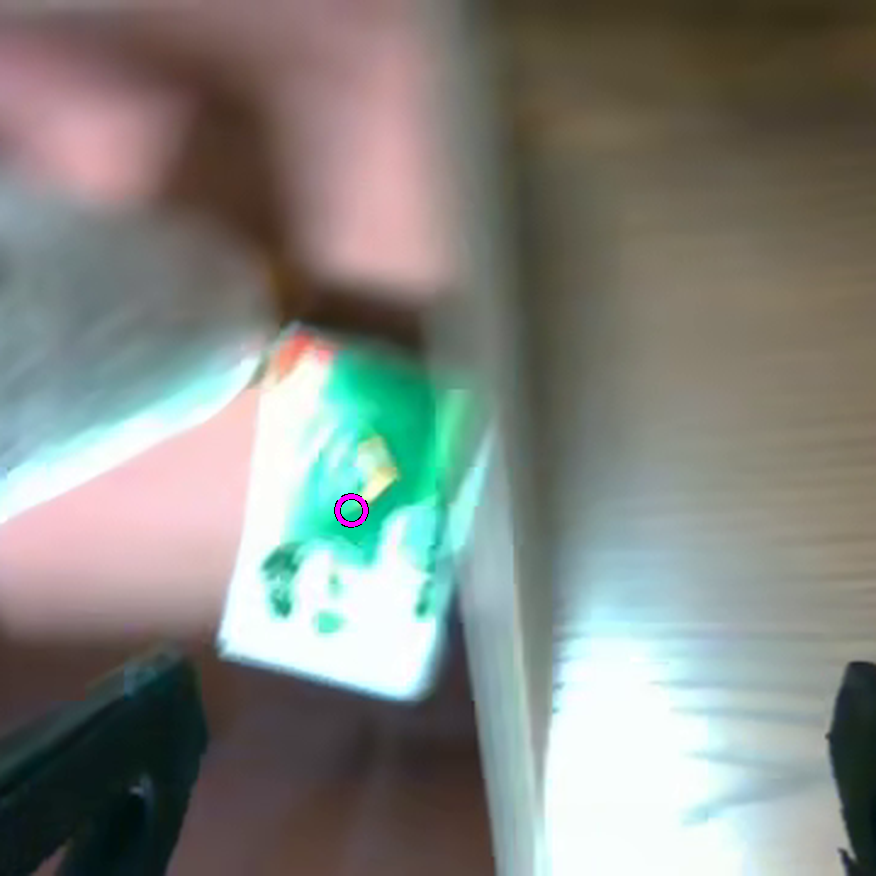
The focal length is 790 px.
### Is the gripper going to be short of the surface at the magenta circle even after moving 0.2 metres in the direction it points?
no

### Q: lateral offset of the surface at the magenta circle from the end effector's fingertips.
left by 0.043 metres

